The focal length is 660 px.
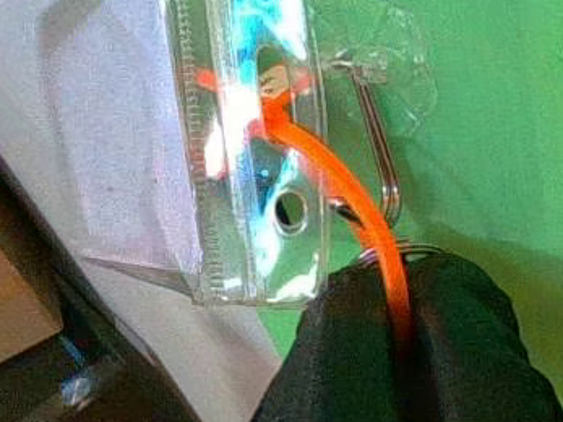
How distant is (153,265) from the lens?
14.7cm

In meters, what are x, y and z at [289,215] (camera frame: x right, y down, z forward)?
(0.001, 0.001, 0.108)

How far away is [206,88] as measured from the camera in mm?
108

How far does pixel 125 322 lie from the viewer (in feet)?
2.006

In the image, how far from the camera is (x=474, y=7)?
0.084 meters

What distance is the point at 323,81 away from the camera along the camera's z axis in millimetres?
107

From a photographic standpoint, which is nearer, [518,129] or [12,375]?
[518,129]

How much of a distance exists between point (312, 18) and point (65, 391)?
0.558 meters

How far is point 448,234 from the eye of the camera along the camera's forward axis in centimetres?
11.3

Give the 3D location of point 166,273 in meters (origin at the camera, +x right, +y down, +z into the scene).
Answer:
(-0.023, 0.013, 0.139)

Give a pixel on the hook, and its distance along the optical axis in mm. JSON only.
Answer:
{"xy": [375, 101], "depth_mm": 105}

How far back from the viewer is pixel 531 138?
8.8 cm

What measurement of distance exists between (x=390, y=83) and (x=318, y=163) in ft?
0.054

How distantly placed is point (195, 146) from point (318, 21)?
2.9 cm

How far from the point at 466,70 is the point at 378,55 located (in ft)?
0.046

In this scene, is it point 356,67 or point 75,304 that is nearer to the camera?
point 356,67

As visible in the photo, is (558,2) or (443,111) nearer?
(558,2)

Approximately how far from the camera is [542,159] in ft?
0.288
